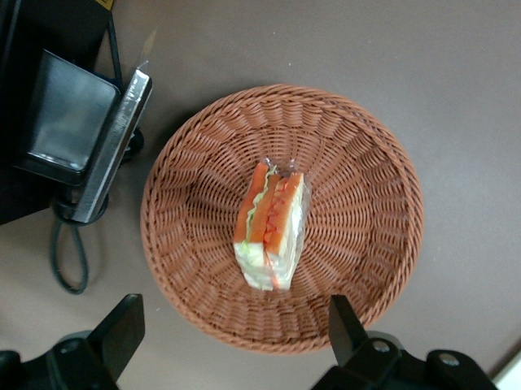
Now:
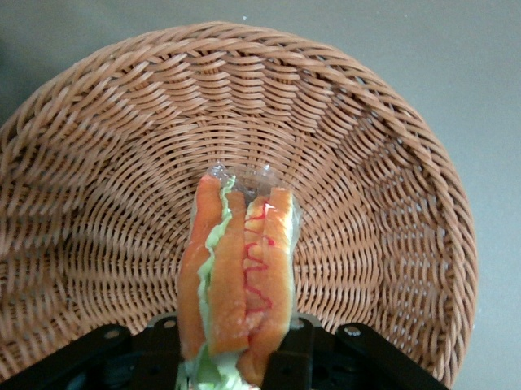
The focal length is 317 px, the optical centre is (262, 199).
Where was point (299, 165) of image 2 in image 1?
[322, 157]
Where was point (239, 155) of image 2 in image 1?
[286, 152]
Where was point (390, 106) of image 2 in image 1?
[375, 128]
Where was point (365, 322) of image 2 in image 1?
[361, 252]
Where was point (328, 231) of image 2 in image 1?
[338, 197]
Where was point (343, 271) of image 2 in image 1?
[348, 221]
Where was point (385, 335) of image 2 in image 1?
[372, 259]
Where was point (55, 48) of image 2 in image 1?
[178, 88]
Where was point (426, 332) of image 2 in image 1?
[394, 257]
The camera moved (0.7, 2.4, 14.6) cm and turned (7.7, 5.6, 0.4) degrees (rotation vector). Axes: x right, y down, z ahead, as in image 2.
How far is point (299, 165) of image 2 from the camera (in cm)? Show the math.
In image 1: (322, 157)
Lens distortion: small
Corrected for the turn = (322, 157) rotated by (-7.7, -5.6, -0.4) degrees = (290, 200)
Disparity in y = 200 − 165 = 35 px
Pixels from centre = 200 − 199 = 1 px
Depth = (focal length × move down − pixels from centre × move ahead) ÷ disparity = (317 × 2.4 − 1 × 14.6) ÷ 35 = (760.8 − 14.6) ÷ 35 = 746.2 ÷ 35 = 21.3 cm
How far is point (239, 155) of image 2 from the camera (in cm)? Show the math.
In image 1: (286, 152)
Lens distortion: small
Corrected for the turn = (286, 152) rotated by (-7.7, -5.6, -0.4) degrees = (255, 195)
Disparity in y = 195 − 155 = 40 px
Pixels from centre = 195 − 199 = -4 px
Depth = (focal length × move down − pixels from centre × move ahead) ÷ disparity = (317 × 2.4 − (-4) × 14.6) ÷ 40 = (760.8 − (-58.4)) ÷ 40 = 819.2 ÷ 40 = 20.5 cm
